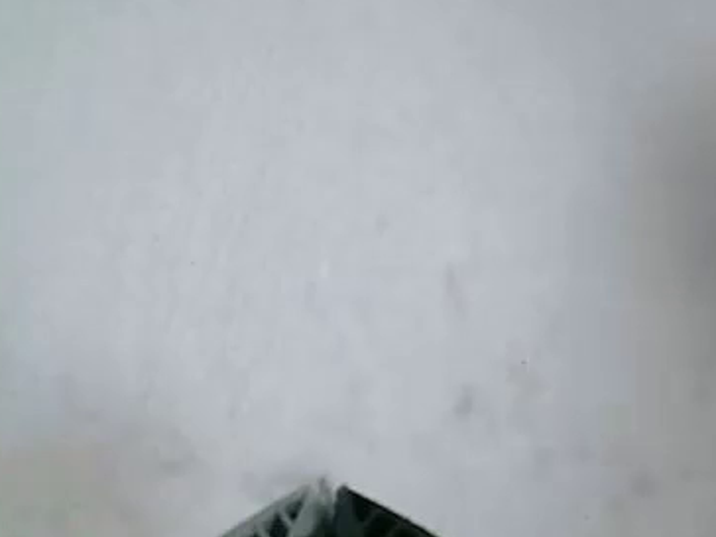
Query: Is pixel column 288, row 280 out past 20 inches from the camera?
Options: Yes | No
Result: No
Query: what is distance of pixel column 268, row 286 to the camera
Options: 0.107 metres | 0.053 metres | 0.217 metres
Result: 0.217 metres
